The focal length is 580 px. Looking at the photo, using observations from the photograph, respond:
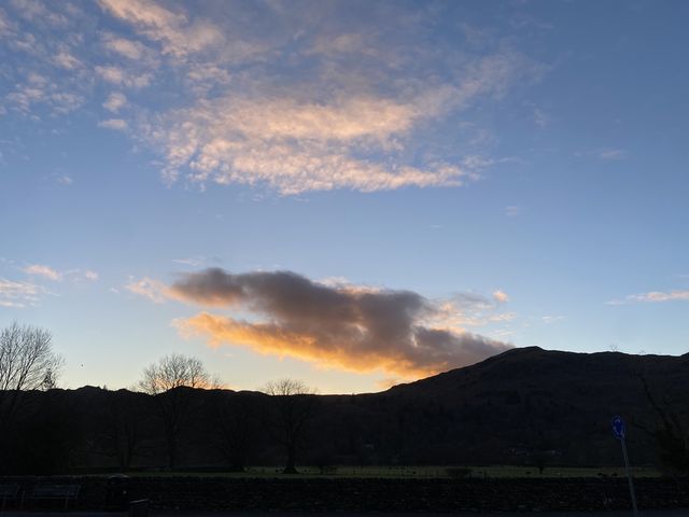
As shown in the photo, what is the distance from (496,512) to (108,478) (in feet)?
59.7

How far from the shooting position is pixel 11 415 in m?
50.9

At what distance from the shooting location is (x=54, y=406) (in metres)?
51.5

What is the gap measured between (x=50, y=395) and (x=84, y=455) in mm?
14569

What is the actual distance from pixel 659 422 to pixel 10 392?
57.2 meters

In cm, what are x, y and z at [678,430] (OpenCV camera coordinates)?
(2178, 1119, 3747)

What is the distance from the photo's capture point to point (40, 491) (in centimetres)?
2697

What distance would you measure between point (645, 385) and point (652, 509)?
18.2 m

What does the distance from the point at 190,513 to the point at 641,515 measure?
1952 cm

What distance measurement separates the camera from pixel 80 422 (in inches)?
2362

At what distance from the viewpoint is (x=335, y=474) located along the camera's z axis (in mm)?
65500

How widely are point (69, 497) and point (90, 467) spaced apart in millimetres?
47286

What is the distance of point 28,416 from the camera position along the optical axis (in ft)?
168

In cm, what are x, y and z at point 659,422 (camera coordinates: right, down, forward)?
(2466, 1286, 4503)

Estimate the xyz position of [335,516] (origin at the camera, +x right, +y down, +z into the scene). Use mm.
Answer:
(-385, 10853, 24203)

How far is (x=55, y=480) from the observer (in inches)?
1094

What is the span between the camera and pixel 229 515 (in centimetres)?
2427

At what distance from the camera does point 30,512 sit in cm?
2578
